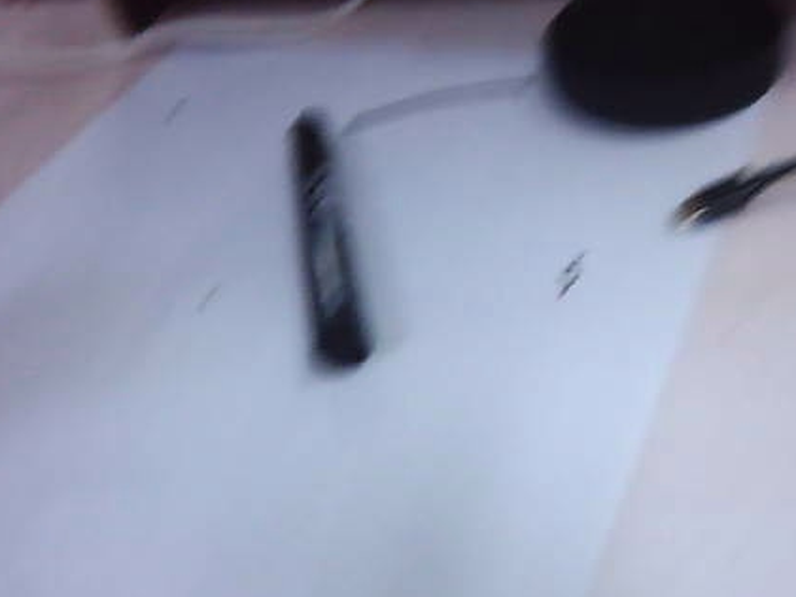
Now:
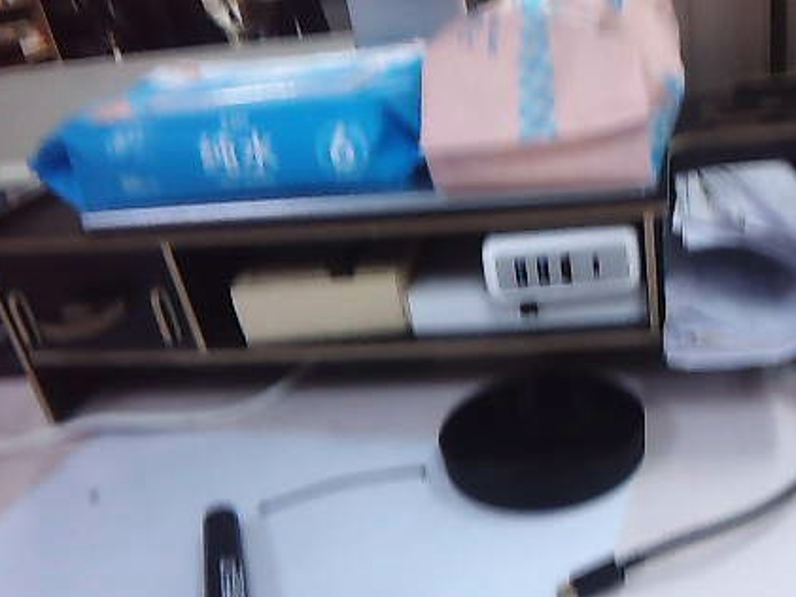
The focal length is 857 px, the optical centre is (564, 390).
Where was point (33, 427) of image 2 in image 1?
[107, 40]
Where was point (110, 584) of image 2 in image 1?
[202, 197]
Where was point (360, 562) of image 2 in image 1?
[456, 180]
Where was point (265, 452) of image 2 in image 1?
[349, 67]
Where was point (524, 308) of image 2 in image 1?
out of view
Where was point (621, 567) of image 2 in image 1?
[748, 185]
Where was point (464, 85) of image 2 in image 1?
out of view
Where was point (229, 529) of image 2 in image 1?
[317, 142]
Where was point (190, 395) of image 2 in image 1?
[264, 8]
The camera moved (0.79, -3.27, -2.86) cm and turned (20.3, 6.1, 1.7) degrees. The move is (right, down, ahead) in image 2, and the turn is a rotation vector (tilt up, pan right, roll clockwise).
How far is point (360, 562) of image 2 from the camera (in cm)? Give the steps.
Same point in image 1: (456, 180)
Lens distortion: small
With the camera's turn undone = (456, 180) rotated by (-20.3, -6.1, -1.7) degrees = (363, 492)
Shift in y = 492 - 562 = -70 px
Pixels from centre = 492 - 390 = 102 px
Depth = (focal length * move down - pixels from centre * move ahead) / shift = (857 * (-3.27) - 102 * (-2.86)) / (-70) = (-2802.39 - (-291.72)) / (-70) = -2510.67 / (-70) = 35.9 cm
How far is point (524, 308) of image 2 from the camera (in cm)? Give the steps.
Same point in image 1: out of view, so can't triangulate
Depth ~ 44.4 cm
